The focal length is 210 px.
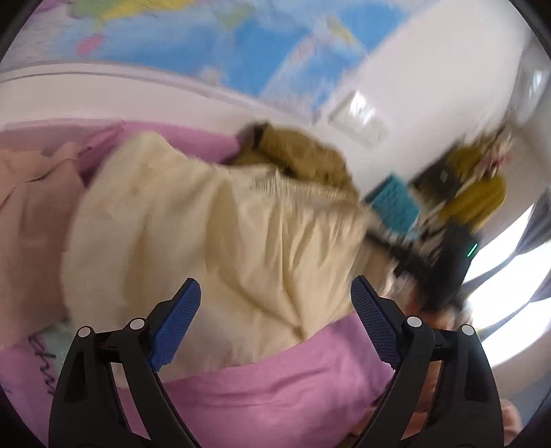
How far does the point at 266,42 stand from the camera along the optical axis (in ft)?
0.698

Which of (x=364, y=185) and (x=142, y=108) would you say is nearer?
(x=142, y=108)

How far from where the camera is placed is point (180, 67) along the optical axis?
202 mm

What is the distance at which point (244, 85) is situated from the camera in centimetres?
27.1

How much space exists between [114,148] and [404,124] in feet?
2.354

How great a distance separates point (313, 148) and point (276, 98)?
0.129m

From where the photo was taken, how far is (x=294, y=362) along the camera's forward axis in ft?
0.848

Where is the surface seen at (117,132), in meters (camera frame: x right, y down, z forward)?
(-0.226, -0.128, 0.220)

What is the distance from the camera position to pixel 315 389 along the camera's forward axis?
0.807ft

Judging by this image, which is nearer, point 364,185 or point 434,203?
point 364,185

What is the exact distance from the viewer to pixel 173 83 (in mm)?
219

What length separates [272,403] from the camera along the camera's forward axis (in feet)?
0.665

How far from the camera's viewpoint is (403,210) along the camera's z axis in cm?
80.1

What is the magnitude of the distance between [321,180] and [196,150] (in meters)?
0.256

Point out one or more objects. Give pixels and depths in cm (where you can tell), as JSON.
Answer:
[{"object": "pale pink cloth", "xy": [31, 214]}, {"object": "olive-brown garment", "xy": [303, 155], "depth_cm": 36.9}]

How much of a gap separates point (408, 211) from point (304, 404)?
2.717 ft

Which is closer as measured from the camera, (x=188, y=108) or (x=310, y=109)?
(x=188, y=108)

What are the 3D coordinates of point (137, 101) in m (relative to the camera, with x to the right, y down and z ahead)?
(-0.192, -0.167, 0.213)
